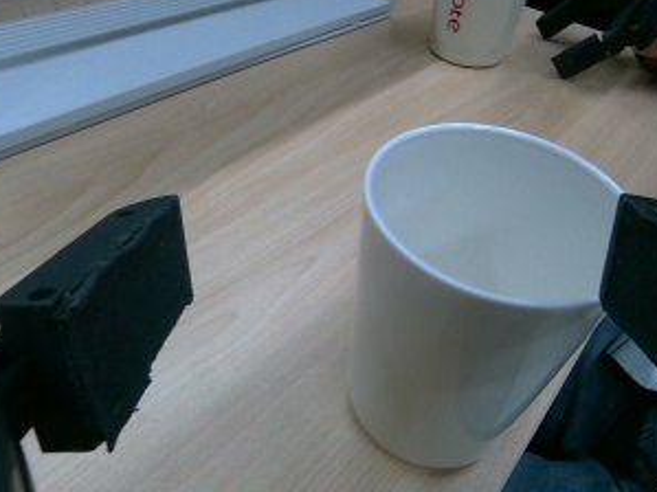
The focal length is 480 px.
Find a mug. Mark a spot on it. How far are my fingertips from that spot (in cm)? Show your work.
Where the fingertips would meet: pixel (405, 237), depth: about 11.2 cm
Mug: pixel (469, 295), depth: about 10.3 cm
Forward = object depth - fingertip depth = 10.3 - 11.2 = -0.9 cm
Right of the fingertips: about 1.3 cm
Down from the fingertips: about 1.2 cm
Straight-line distance = sqrt(forward^2 + right^2 + down^2) = sqrt((-0.9)^2 + 1.3^2 + 1.2^2) = 2.0 cm
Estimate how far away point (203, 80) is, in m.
0.354
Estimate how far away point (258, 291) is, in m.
0.224
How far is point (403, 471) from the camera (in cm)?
17.2
